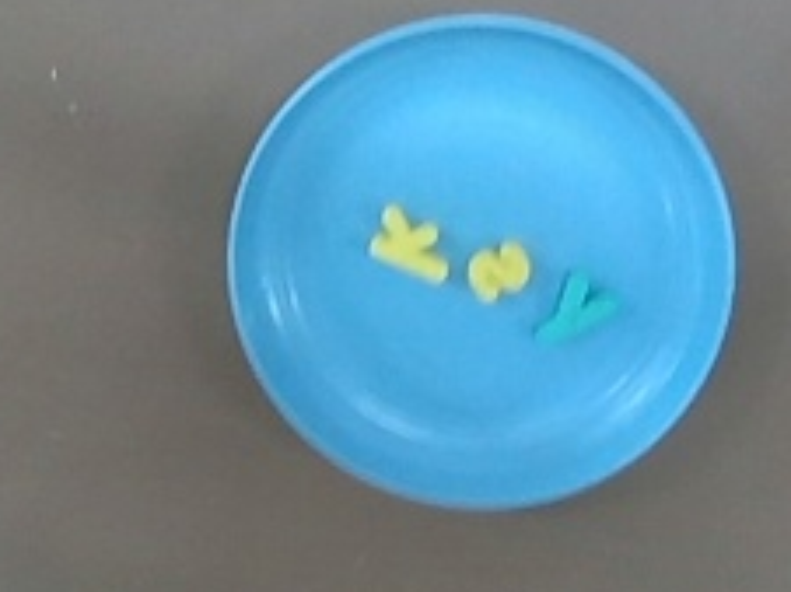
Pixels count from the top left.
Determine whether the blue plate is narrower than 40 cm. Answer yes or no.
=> yes
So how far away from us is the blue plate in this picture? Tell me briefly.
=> Its depth is about 55.7 cm.
